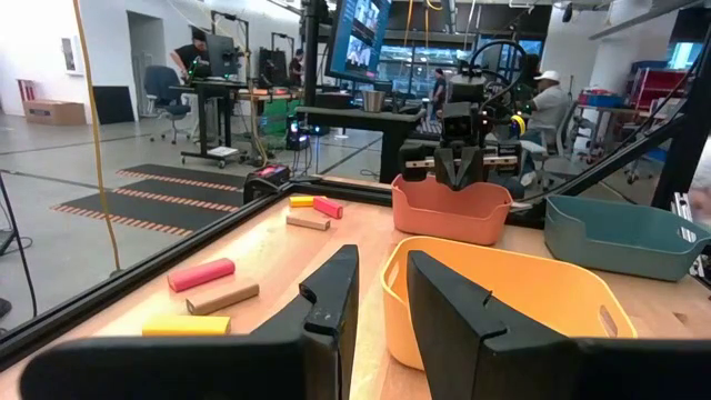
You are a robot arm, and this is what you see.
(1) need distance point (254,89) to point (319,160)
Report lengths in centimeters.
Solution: ~124.7 centimeters
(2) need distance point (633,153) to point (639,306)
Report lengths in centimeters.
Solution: ~31.1 centimeters
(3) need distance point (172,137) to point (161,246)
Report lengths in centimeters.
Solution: ~359.3 centimeters
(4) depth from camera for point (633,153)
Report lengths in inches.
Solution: The camera is 25.2 inches from point (633,153).
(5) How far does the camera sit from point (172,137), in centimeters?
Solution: Close to 533.2 centimeters.
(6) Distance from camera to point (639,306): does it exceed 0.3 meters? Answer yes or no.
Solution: Yes.
